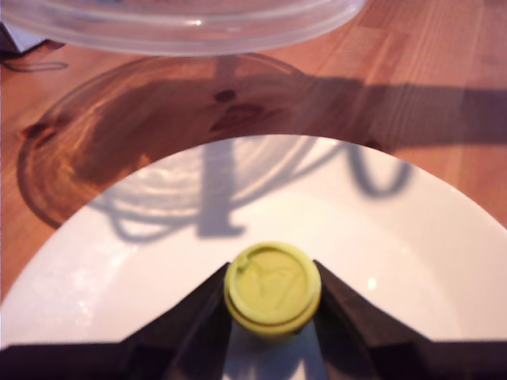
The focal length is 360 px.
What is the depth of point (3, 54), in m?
0.325
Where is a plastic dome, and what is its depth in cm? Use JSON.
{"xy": [181, 27], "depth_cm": 12.0}
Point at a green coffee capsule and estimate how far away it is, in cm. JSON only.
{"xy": [273, 289], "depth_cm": 10.8}
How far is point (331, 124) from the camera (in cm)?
22.8
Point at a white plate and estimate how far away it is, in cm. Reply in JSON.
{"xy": [419, 237], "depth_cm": 15.4}
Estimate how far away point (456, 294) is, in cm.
13.7
